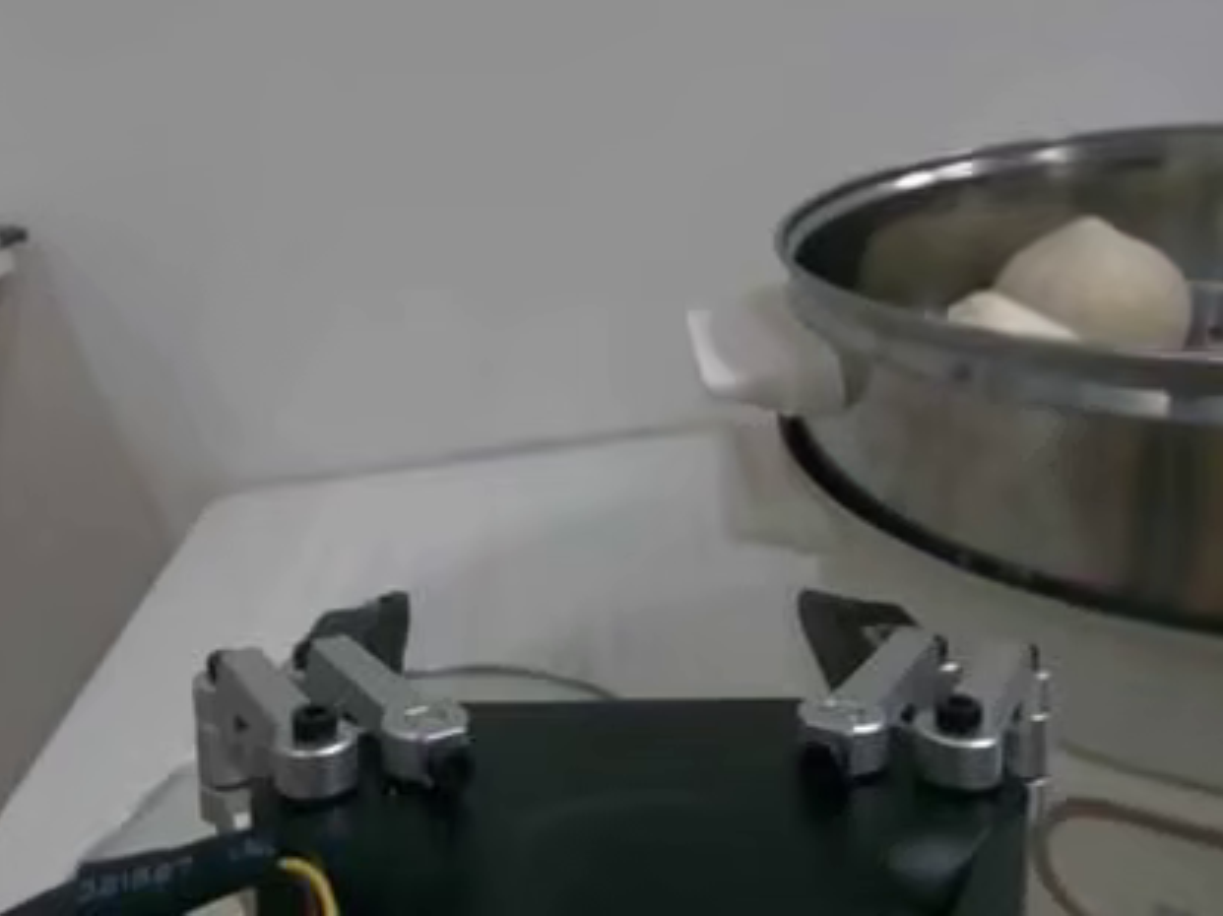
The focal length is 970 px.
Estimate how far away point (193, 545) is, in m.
0.667
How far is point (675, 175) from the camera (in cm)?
65.9
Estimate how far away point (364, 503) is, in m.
0.687
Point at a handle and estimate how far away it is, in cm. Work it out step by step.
Pixel: (766, 359)
Edge pixels: (705, 381), (823, 342)
Apparent size = √((823 - 705)² + (381 - 342)²) = 124 px
True size ≈ 3.9 cm
Depth = focal length · true size / apparent size = 970 · 3.9 / 124 = 30.5 cm
